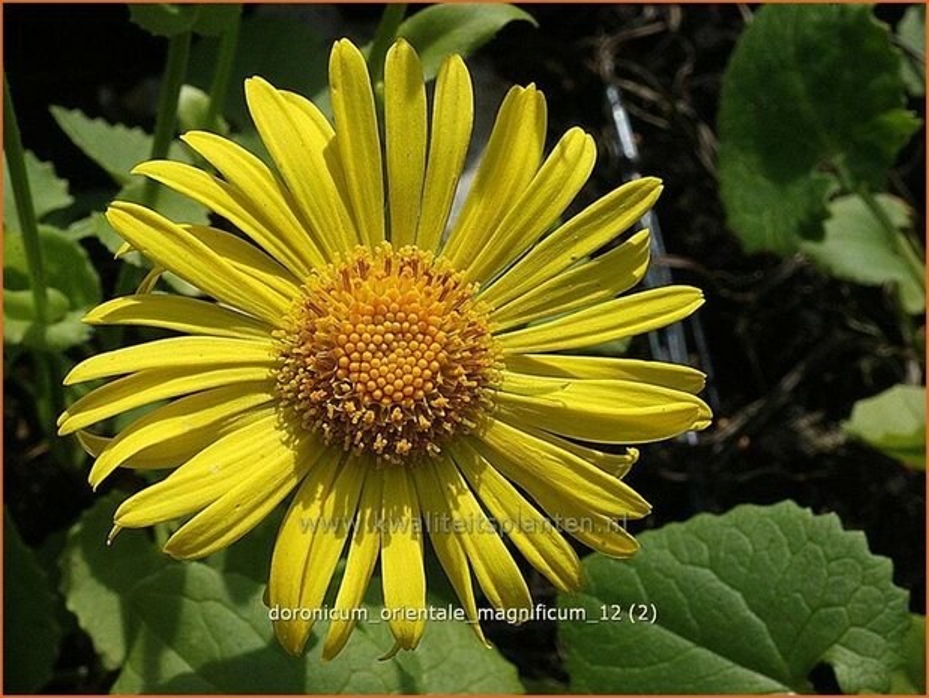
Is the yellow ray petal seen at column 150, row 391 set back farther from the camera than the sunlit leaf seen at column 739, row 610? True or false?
False.
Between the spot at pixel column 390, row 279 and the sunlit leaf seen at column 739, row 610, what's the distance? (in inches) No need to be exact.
2 inches.
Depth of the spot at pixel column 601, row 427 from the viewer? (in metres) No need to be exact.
0.16 metres.
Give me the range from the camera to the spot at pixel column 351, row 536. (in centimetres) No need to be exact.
16 centimetres.
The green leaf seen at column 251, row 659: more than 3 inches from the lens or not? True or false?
True.
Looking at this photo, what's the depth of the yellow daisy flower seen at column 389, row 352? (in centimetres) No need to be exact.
17 centimetres.
